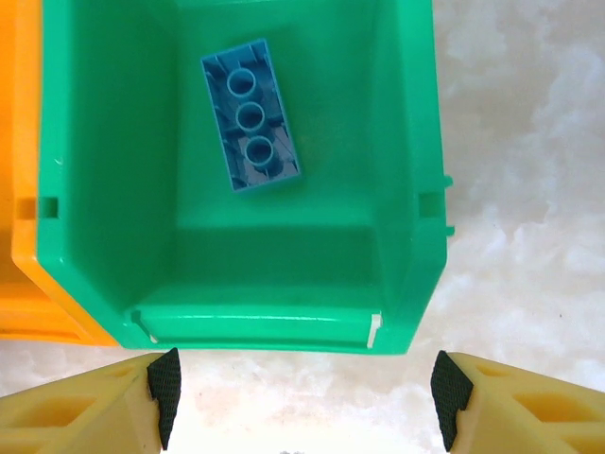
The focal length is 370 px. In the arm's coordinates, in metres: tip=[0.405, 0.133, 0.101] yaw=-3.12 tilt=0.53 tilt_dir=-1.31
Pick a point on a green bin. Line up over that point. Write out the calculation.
Green bin: pixel (324, 260)
Going straight down, the gripper lands at: (321, 330)
Gap right in the image ≈ -0.001 m
Gap up in the image ≈ 0.026 m
Image right, in the arm's axes = (cos(yaw), sin(yaw)) = (cos(-3.12), sin(-3.12)) = (-1.000, -0.022)
Image up, in the arm's axes = (-sin(yaw), cos(yaw)) = (0.022, -1.000)
Move = gap right · image right + gap up · image up = -0.001 · (-1.000, -0.022) + 0.026 · (0.022, -1.000) = (0.002, -0.026) m
Target = tip + move = (0.405, 0.133) + (0.002, -0.026) = (0.407, 0.107) m
Length of the move = √(0.002² + (-0.026)²) = 0.026 m
Lined up to begin with (within 0.02 m)? 0.026 ≥ 0.02, so no
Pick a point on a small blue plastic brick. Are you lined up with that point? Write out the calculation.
Small blue plastic brick: pixel (250, 118)
Going straight down, the gripper lands at: (321, 330)
Gap right in the image ≈ -0.033 m
Gap up in the image ≈ 0.091 m
Image right, in the arm's axes = (cos(yaw), sin(yaw)) = (cos(-3.12), sin(-3.12)) = (-1.000, -0.022)
Image up, in the arm's axes = (-sin(yaw), cos(yaw)) = (0.022, -1.000)
Move = gap right · image right + gap up · image up = -0.033 · (-1.000, -0.022) + 0.091 · (0.022, -1.000) = (0.035, -0.090) m
Target = tip + move = (0.405, 0.133) + (0.035, -0.090) = (0.440, 0.043) m
Length of the move = √(0.035² + (-0.090)²) = 0.097 m
Lined up (within 0.02 m)? 0.097 ≥ 0.02, so no
